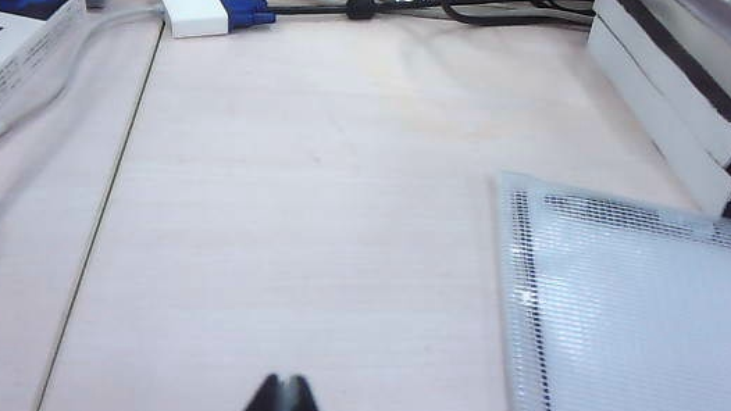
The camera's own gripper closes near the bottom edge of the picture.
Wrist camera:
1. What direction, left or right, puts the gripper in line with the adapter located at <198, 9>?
Left.
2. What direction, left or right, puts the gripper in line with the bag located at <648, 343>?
Right.
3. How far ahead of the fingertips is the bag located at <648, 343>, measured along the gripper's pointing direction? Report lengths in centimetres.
About 13.2 centimetres.
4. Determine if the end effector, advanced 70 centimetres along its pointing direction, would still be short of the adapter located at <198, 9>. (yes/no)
No
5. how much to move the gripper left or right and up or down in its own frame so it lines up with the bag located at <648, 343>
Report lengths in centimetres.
Right 13.6 centimetres, down 12.6 centimetres.
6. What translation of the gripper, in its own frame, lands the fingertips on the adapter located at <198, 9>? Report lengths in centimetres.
Left 9.6 centimetres, down 4.8 centimetres, forward 35.6 centimetres.
